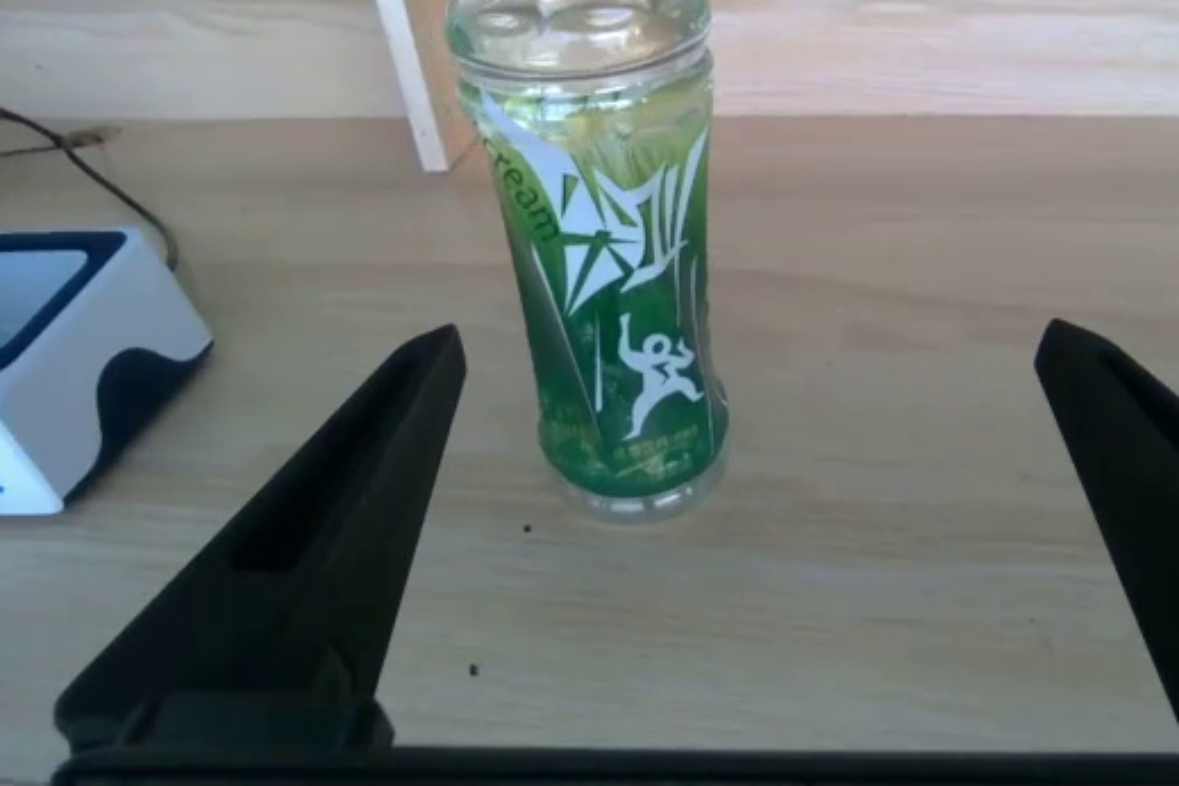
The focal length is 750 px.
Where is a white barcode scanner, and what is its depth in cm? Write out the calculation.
Location: (96, 341)
Edge pixels: (95, 232), (95, 478)
Apparent size = 478 - 232 = 246 px
Real size ≈ 10.6 cm
Distance = focal length * real size / apparent size = 750 * 10.6 / 246 = 32.3 cm
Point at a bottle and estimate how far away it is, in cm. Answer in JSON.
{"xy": [584, 67], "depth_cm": 15.8}
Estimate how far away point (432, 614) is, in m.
0.24
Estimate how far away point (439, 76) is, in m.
0.49
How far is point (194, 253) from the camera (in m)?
0.45
